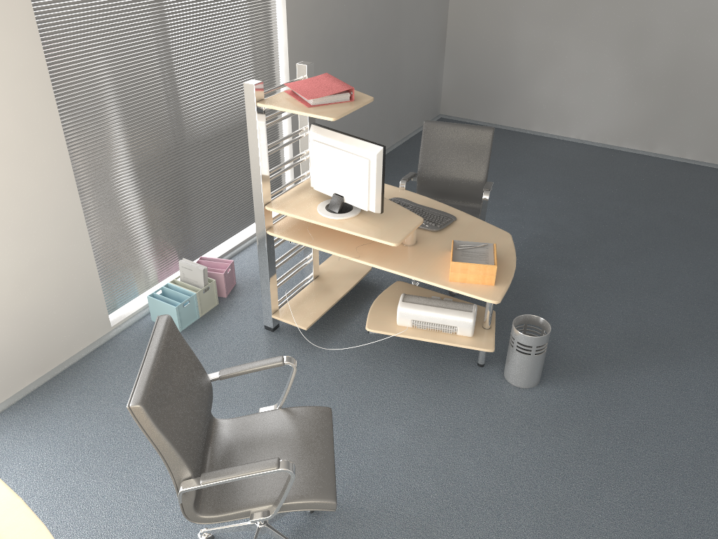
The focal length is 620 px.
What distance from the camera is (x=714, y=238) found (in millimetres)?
5080

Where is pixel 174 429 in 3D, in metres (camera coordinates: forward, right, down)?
(2.08, -0.62, 0.54)

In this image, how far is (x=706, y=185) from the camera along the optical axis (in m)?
5.99

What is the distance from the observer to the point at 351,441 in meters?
3.19

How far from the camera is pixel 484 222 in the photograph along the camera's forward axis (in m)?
3.69

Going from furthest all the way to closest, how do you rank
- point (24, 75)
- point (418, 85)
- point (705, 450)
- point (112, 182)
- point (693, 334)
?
point (418, 85) > point (693, 334) > point (112, 182) > point (705, 450) > point (24, 75)

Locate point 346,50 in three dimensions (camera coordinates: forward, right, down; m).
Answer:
(5.40, -0.11, -1.90)

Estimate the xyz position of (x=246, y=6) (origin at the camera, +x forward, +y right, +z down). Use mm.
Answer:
(4270, -773, -1803)

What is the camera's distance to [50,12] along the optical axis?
307cm

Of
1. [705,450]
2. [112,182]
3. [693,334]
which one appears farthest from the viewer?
[693,334]

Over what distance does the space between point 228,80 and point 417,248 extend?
6.35 ft

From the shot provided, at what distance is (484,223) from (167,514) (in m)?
2.28

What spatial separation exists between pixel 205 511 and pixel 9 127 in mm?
2048

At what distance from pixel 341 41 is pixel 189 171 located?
1950 mm

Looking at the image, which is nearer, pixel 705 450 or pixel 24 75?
pixel 24 75

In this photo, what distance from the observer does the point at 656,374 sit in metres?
3.65

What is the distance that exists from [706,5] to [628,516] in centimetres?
509

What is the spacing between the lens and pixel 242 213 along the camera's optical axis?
4874 millimetres

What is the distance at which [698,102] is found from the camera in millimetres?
6216

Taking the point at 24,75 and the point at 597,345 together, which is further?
the point at 597,345

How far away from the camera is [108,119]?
3.53m

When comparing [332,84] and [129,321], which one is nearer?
[332,84]

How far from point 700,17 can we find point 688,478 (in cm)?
474
